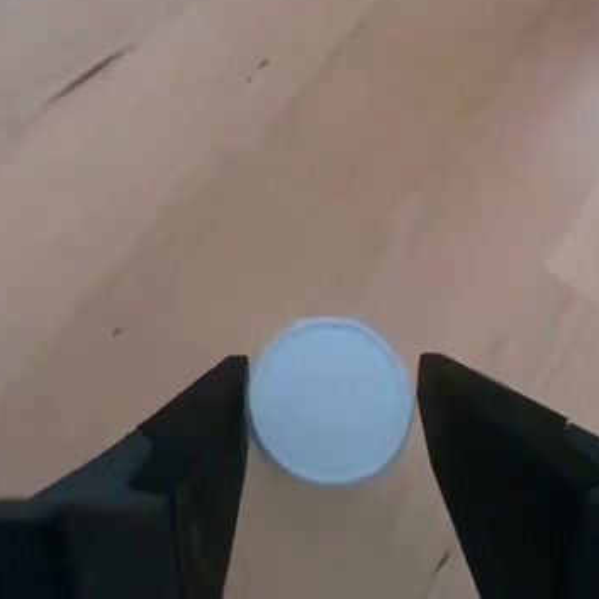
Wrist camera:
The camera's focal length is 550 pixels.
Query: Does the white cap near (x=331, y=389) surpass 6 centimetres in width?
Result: No
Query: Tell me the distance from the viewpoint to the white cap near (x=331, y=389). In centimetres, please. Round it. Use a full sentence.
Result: Looking through the camera, the white cap near (x=331, y=389) is about 9 centimetres away.
